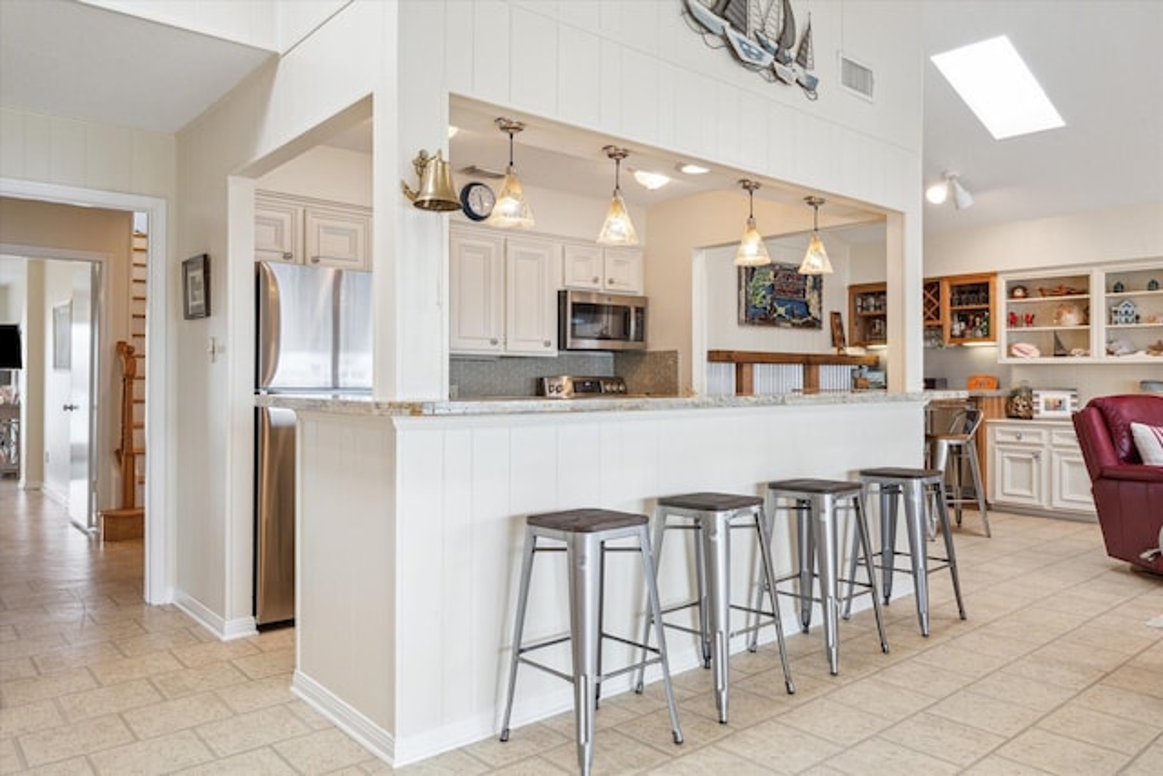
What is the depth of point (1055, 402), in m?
6.855
